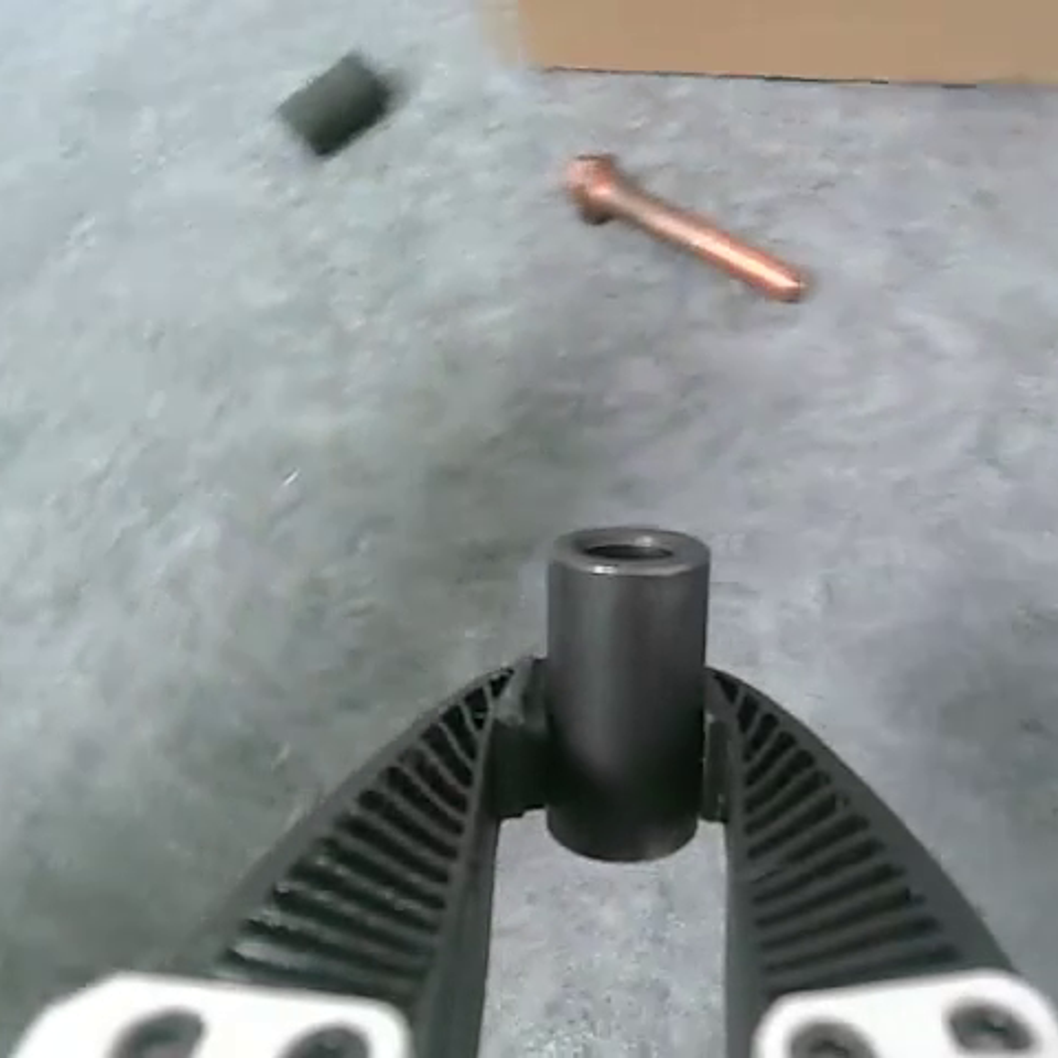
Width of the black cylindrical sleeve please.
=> The breadth of the black cylindrical sleeve is about 0.8 inches.
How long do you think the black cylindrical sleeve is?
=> The true length of the black cylindrical sleeve, not its pixel size, is 1.7 inches.
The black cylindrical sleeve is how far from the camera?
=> The camera sees the black cylindrical sleeve at a depth of 4.7 inches.
